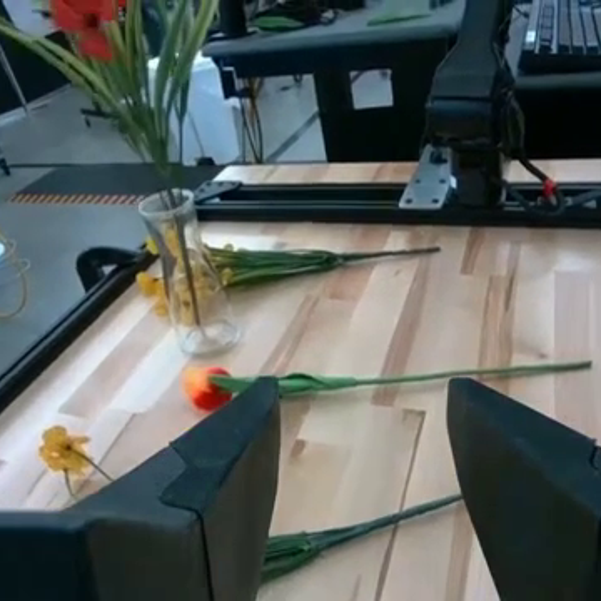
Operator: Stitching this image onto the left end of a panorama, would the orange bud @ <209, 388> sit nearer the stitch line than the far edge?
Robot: No.
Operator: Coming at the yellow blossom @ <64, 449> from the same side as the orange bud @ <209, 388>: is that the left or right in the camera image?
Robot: Right.
